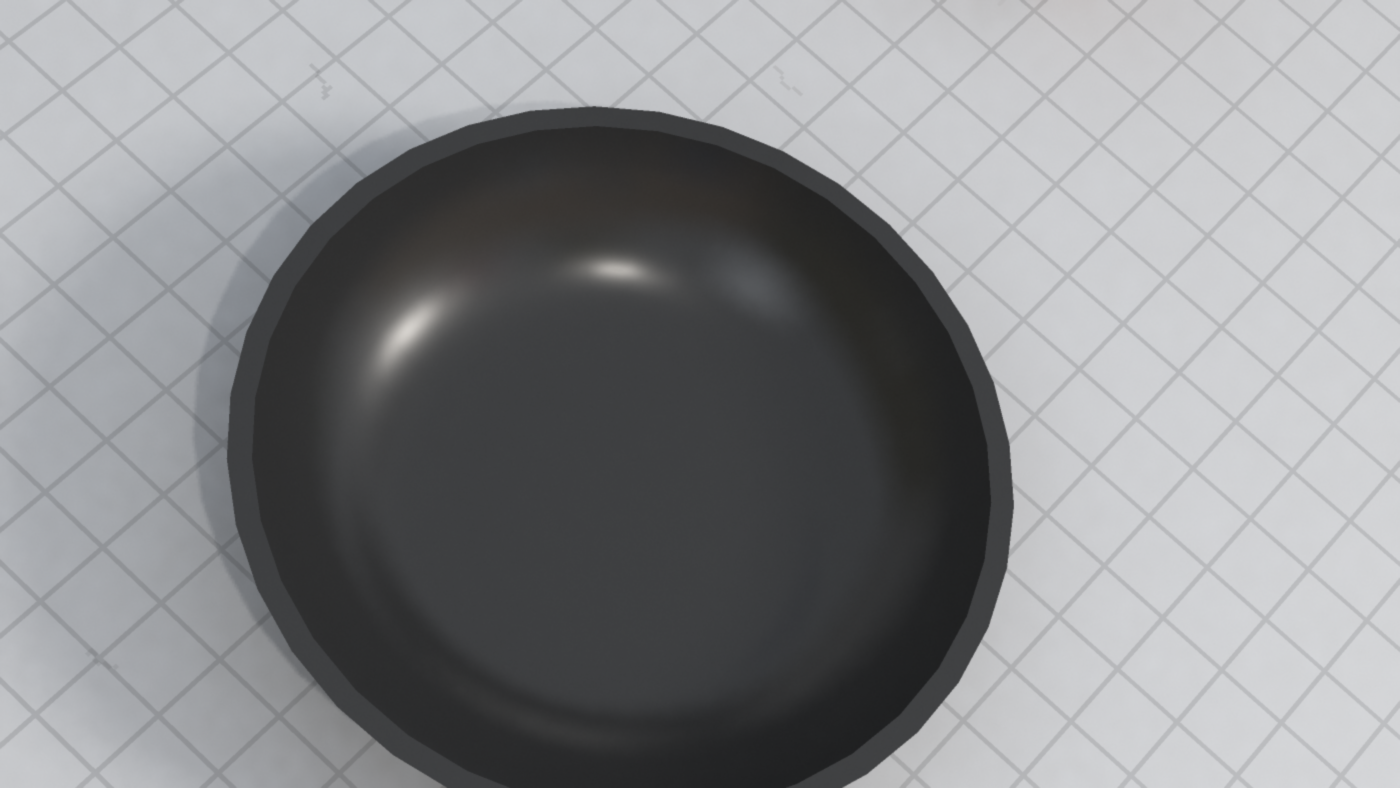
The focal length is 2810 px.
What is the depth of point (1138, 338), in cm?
39.5
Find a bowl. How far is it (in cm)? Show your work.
Pixel: (619, 462)
Edges: (227, 447), (1009, 447)
Apparent size = 1009 - 227 = 782 px
Real size ~ 9.8 cm
Depth = focal length * real size / apparent size = 2810 * 9.8 / 782 = 35.2 cm
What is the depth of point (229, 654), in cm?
34.9
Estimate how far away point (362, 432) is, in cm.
35.9
